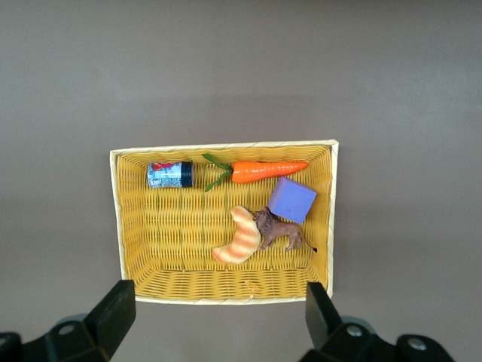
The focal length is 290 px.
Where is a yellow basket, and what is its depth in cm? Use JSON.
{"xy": [227, 297], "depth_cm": 53.8}
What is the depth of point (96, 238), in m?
0.59
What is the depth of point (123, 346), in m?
0.62
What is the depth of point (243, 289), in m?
0.55
